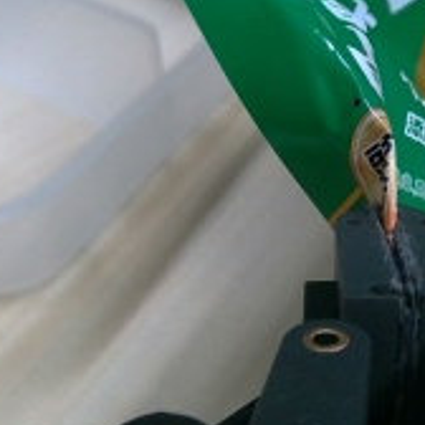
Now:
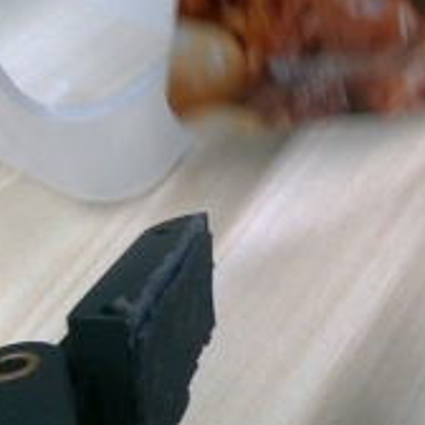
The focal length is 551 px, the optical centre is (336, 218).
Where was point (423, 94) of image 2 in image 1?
hidden
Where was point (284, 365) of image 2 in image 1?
out of view
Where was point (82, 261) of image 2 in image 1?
out of view
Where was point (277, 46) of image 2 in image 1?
moved
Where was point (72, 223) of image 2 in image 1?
out of view
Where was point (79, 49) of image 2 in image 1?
out of view
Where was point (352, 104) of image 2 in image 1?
moved
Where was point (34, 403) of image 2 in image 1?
on the gripper
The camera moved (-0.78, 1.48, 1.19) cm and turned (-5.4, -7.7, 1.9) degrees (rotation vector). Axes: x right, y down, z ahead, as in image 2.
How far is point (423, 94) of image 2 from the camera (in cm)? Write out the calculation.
Same point in image 1: hidden, so can't triangulate
Estimated depth ≈ 18.3 cm
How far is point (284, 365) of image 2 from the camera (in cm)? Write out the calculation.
Same point in image 1: out of view, so can't triangulate
Estimated depth ≈ 15.5 cm
